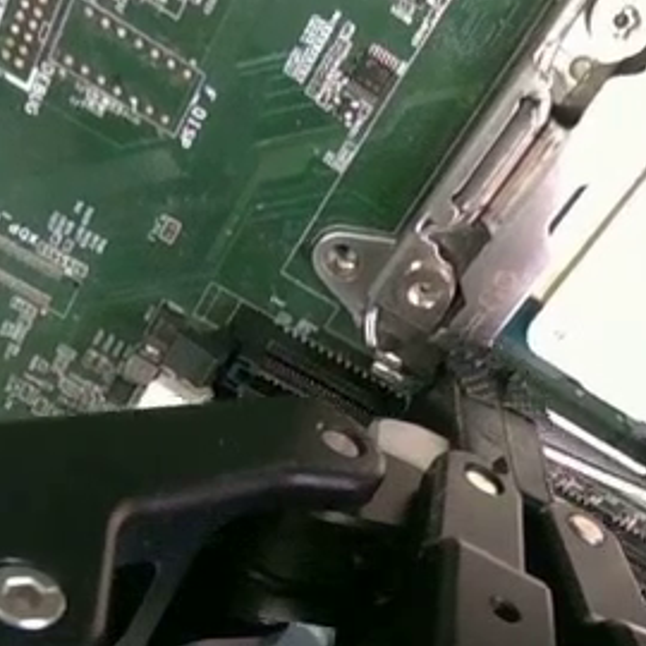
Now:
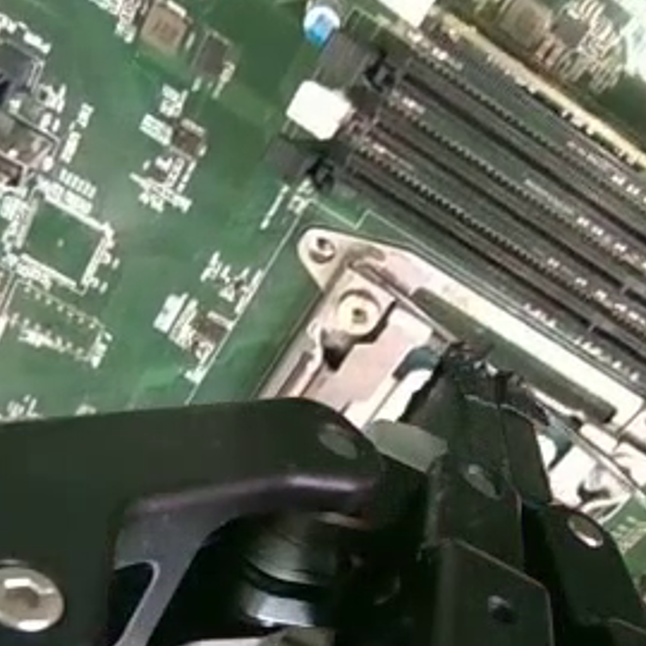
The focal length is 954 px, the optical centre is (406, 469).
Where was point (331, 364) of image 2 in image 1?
[562, 122]
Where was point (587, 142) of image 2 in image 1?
out of view
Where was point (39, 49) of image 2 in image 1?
out of view
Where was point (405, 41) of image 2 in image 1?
out of view
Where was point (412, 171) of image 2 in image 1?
out of view
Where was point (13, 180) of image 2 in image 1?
out of view
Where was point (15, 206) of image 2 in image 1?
out of view
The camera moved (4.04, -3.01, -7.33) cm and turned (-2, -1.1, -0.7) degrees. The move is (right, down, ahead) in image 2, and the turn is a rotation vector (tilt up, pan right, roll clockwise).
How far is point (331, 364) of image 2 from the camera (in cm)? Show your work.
In image 1: (562, 122)
Lens distortion: small
Without the rotation = (562, 122) rotated by (2, 1.1, 0.7) degrees = (588, 85)
Parallax in y = 85 − 364 = -279 px
Pixels from centre = 85 − 469 = -384 px
Depth = (focal length × move down − pixels from centre × move ahead) ÷ parallax = (954 × (-3.01) − (-384) × (-7.33)) ÷ (-279) = (-2871.54 − 2814.72) ÷ (-279) = -5686.26 ÷ (-279) = 20.4 cm
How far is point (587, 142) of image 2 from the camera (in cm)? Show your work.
In image 1: out of view, so can't triangulate
Depth ≈ 17.2 cm
